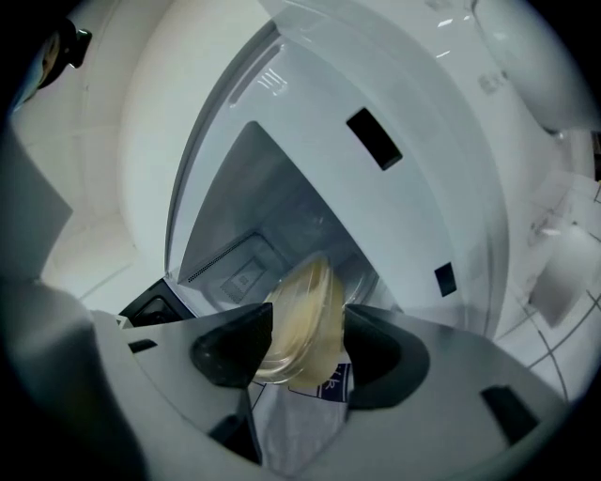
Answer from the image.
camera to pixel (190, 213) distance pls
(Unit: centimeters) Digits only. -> 9.6
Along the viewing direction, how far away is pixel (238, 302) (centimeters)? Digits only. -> 28.6
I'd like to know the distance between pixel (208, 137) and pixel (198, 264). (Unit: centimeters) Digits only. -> 23.8
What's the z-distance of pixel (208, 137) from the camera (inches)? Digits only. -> 2.5
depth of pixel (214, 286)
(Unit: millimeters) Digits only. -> 256
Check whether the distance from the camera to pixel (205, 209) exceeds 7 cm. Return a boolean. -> true
